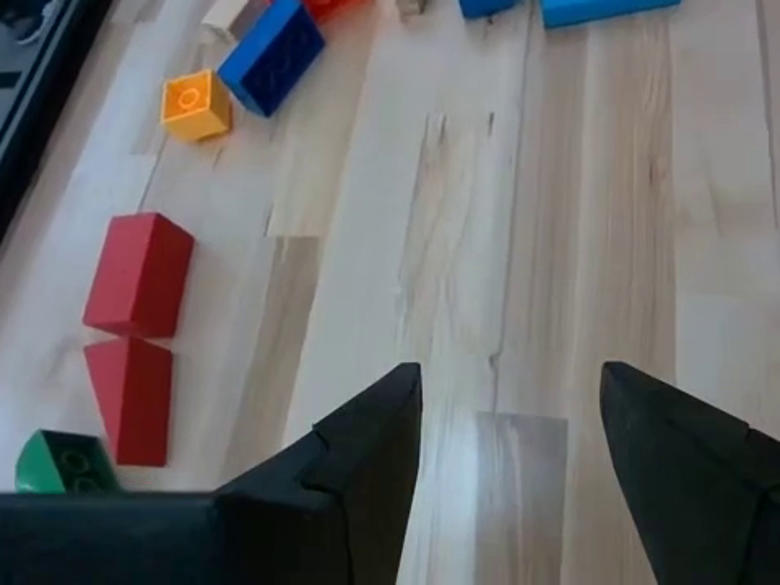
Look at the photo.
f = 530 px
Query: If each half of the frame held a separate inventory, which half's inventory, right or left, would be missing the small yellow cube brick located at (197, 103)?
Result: right
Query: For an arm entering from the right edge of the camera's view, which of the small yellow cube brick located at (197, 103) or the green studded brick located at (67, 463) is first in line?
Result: the small yellow cube brick
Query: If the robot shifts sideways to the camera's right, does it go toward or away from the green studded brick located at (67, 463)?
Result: away from
